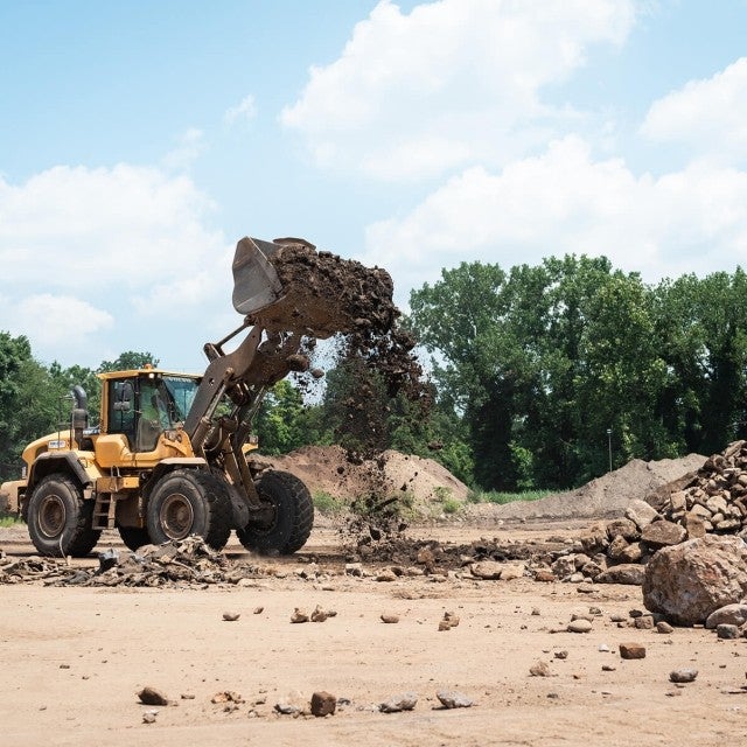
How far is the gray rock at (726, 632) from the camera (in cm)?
989.8
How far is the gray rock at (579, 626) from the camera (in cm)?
1031.2
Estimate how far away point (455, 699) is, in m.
7.086
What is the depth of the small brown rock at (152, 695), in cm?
738.7
